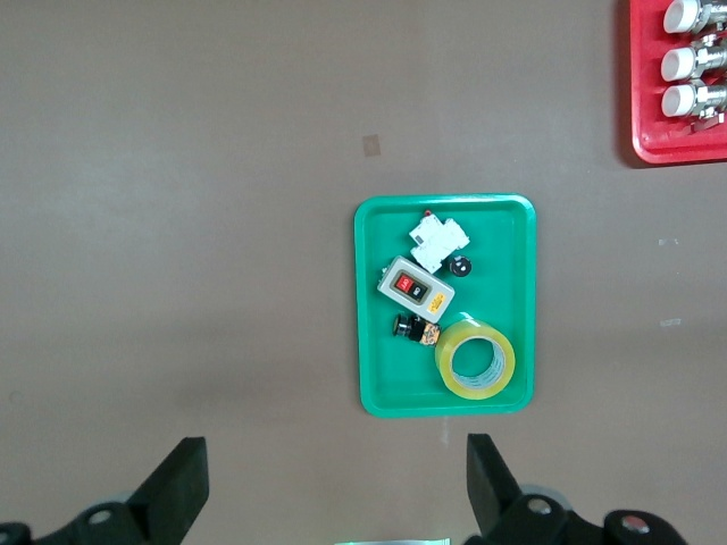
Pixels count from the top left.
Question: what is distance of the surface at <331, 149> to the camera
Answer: Around 25.4 inches.

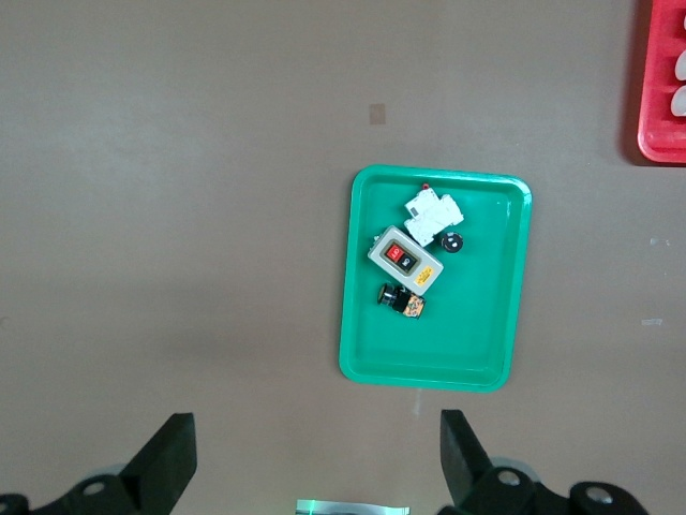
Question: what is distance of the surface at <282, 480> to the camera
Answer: Around 27.3 inches.

